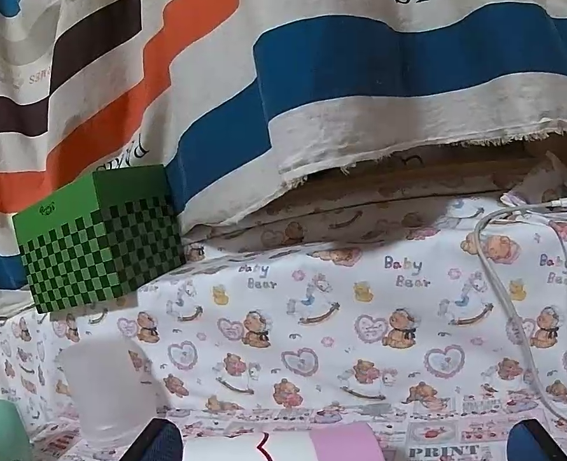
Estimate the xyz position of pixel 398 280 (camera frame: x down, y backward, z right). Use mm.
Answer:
(40, -308, 93)

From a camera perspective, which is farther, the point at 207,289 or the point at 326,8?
the point at 207,289

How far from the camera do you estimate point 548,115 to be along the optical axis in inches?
9.90

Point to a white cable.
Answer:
(524, 338)

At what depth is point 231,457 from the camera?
0.18 metres

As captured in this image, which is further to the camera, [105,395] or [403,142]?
[105,395]

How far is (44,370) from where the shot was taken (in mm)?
470

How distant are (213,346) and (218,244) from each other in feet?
0.48

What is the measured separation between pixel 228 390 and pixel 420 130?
1.035ft

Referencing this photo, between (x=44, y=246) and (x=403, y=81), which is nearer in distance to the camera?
(x=403, y=81)

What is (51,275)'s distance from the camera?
0.41 meters

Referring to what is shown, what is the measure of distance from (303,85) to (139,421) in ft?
1.17

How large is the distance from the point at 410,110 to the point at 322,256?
0.483 ft

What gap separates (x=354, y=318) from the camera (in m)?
0.33

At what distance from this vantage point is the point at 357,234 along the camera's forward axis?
41.6 cm

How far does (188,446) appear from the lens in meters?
0.19

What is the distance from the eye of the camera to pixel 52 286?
16.38 inches

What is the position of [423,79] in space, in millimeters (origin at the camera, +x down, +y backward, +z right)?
(-140, -317, 117)
